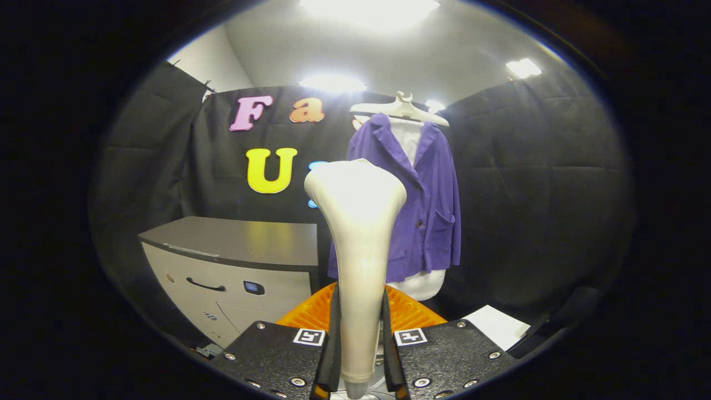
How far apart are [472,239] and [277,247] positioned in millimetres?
969

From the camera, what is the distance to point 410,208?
21.06 inches

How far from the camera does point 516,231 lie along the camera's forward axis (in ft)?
1.954

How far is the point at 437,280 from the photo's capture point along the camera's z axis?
1.820 ft

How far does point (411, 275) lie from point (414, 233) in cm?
16.0

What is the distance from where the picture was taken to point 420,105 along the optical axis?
4.193 feet

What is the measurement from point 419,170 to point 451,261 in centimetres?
39.6

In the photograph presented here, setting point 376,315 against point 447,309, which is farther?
point 447,309

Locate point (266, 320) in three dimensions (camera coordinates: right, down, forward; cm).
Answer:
(-21.4, 29.4, 29.3)

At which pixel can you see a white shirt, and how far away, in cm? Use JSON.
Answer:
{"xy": [409, 139], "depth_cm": 54.4}

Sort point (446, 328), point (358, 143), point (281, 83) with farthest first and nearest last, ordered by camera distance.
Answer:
1. point (281, 83)
2. point (358, 143)
3. point (446, 328)

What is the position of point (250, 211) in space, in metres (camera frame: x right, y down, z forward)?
(-0.625, 0.030, 0.903)

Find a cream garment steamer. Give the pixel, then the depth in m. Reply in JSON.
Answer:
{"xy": [358, 222], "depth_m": 0.136}

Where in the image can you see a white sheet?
(496, 325)

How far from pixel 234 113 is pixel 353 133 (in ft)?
2.732

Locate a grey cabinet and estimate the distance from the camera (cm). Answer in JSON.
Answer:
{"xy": [233, 260], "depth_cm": 26.4}

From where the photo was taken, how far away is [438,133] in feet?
1.733

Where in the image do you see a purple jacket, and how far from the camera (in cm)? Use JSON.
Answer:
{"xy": [431, 205], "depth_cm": 53.3}

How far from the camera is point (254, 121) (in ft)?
2.865

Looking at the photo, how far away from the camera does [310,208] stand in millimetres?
1023

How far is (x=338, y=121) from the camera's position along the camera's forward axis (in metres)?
1.083

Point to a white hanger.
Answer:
(401,108)

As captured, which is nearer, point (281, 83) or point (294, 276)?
point (294, 276)
